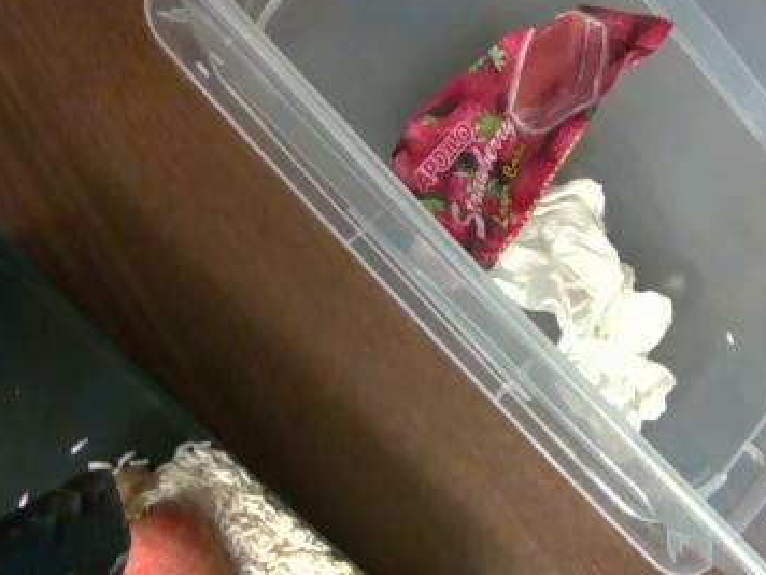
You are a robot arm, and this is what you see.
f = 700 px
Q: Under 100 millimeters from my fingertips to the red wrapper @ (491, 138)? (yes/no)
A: No
